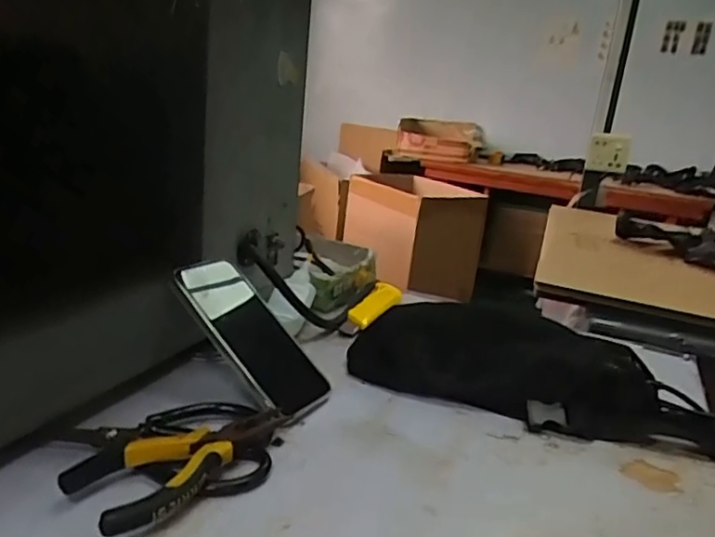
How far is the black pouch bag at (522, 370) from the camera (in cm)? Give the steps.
Edge pixels: (358, 334), (659, 409)
True size ≈ 29.3 cm
Apparent size = √((659 - 358)² + (409 - 334)²) = 310 px
Focal length ≈ 610 px
Distance from the camera = focal length · true size / apparent size = 610 · 29.3 / 310 = 57.7 cm
